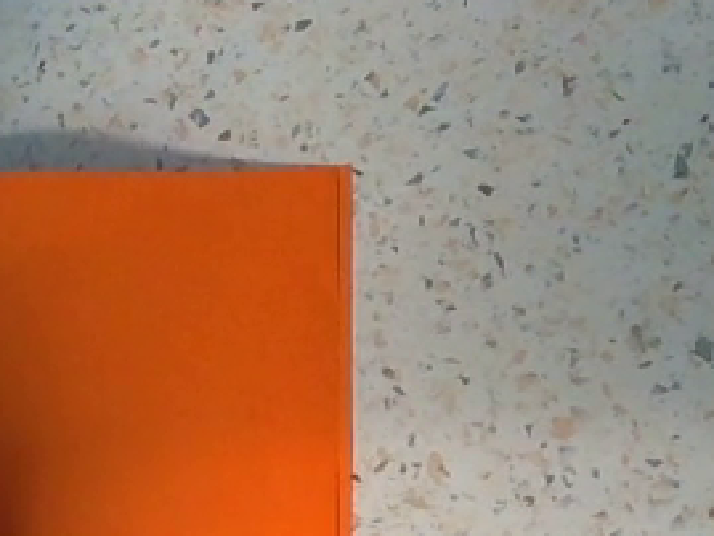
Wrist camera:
Does point [433, 327] sit beyond the 400 millimeters mark from the camera? True or false? false
From where this photo was taken, how far away is point [402, 144]? Tell me briefly. The camera sees point [402, 144] at a depth of 199 millimeters.
Does the gap between the lens and point [595, 22] exceed 300 millimeters? True or false? false
Report the depth value at point [380, 242]. Use a full sentence. As far as I can tell, point [380, 242] is 197 millimeters from the camera.
Checking: how far is point [473, 274] from my camera right now? Tell me briefly. Point [473, 274] sits 188 millimeters from the camera.
please estimate depth for point [330, 120]
Use a full sentence. As far as I can tell, point [330, 120] is 206 millimeters from the camera.
Please tell me the depth of point [386, 41] as seen from the camera. Use a full sentence. The estimated depth of point [386, 41] from the camera is 204 millimeters.
